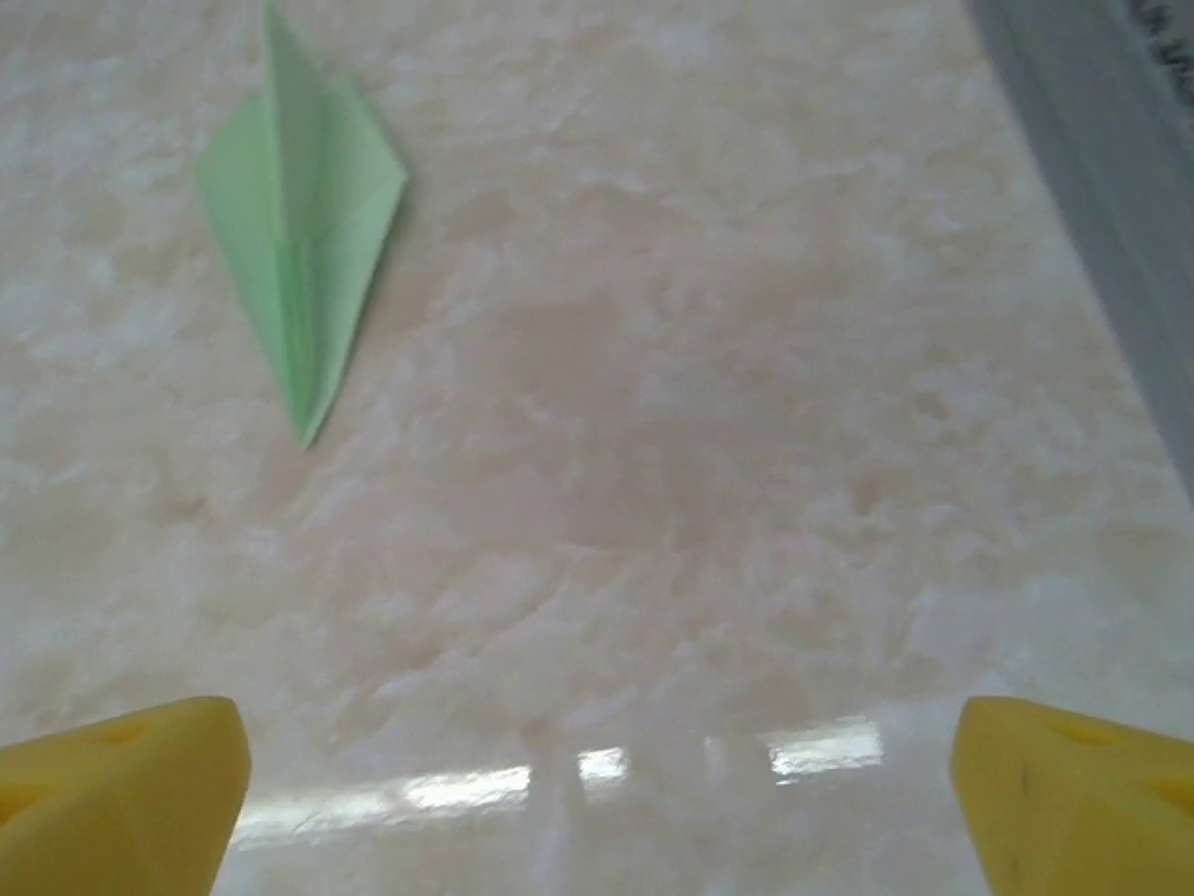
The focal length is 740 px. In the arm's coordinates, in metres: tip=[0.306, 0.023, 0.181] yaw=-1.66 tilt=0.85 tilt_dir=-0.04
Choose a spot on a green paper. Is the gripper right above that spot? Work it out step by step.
Green paper: pixel (301, 178)
Spot straight below the gripper: (626, 752)
Offset right in the picture ≈ -0.137 m
Offset up in the picture ≈ 0.232 m
Picture right, in the arm's axes = (cos(yaw), sin(yaw)) = (cos(-1.66), sin(-1.66)) = (-0.089, -0.996)
Picture up, in the arm's axes = (-sin(yaw), cos(yaw)) = (0.996, -0.089)
Move = offset right × picture right + offset up × picture up = -0.137 × (-0.089, -0.996) + 0.232 × (0.996, -0.089) = (0.243, 0.116) m
Goal = tip + move = (0.306, 0.023) + (0.243, 0.116) = (0.549, 0.139) m
Distance to move = √(0.243² + 0.116²) = 0.269 m
Lined up (within 0.02 m)? 0.269 ≥ 0.02, so no
